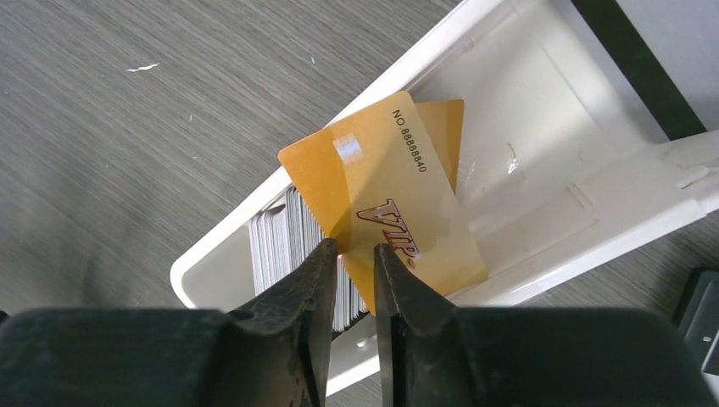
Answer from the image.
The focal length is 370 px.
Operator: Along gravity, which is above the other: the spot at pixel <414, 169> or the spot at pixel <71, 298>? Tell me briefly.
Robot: The one that's higher is the spot at pixel <414, 169>.
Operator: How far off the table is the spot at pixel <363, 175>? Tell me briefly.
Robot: Measured up from the table, the spot at pixel <363, 175> is at 6.2 cm.
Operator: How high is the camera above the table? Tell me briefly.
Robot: The camera is 19.0 cm above the table.
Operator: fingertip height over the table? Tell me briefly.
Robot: To bring its tips level with the table, the hand must descend 6.1 cm.
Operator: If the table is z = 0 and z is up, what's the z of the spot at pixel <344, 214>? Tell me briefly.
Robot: The spot at pixel <344, 214> is 6.6 cm above the table.
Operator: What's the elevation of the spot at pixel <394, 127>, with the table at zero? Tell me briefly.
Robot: Measured up from the table, the spot at pixel <394, 127> is at 5.7 cm.
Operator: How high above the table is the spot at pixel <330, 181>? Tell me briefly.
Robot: Relative to the table, the height of the spot at pixel <330, 181> is 6.6 cm.
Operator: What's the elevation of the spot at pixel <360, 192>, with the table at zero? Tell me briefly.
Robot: Relative to the table, the height of the spot at pixel <360, 192> is 6.4 cm.
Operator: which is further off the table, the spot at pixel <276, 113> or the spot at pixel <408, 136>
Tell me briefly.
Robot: The one that's higher is the spot at pixel <408, 136>.
